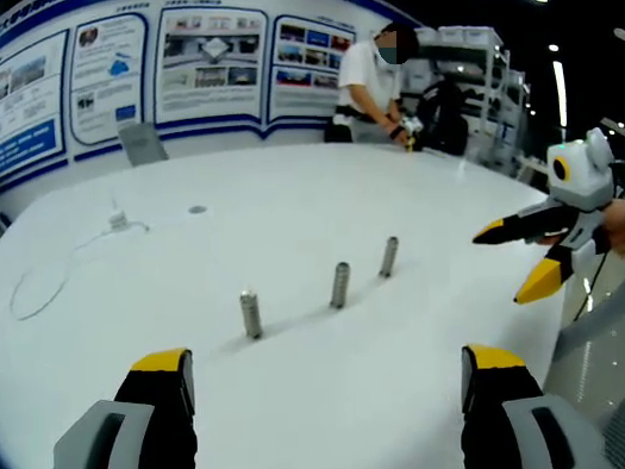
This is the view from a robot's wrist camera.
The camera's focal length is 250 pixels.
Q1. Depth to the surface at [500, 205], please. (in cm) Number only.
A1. 65.7

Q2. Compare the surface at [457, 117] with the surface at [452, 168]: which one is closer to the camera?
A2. surface at [452, 168]

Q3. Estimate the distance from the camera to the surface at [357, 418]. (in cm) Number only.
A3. 16.2

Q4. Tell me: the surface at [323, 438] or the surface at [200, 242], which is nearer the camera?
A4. surface at [323, 438]

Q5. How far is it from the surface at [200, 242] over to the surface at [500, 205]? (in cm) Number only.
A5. 85.0

